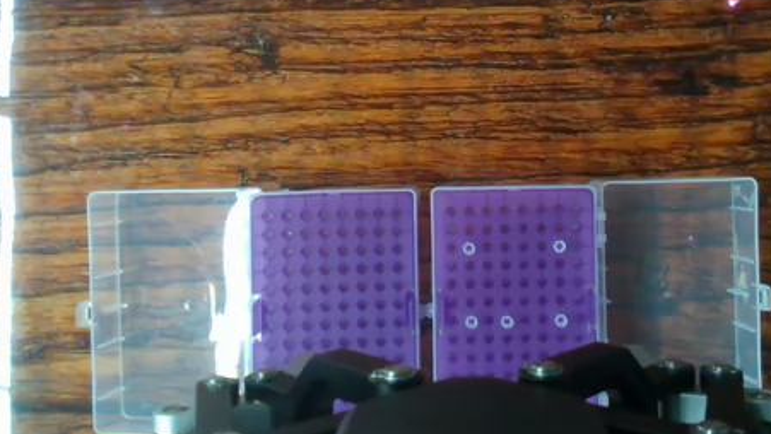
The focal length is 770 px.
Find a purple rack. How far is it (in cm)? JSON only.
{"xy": [512, 233], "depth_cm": 37.9}
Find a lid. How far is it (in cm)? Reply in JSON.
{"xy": [688, 293], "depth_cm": 42.5}
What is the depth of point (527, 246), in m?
0.379
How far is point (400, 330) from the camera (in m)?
0.379
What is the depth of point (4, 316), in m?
0.420
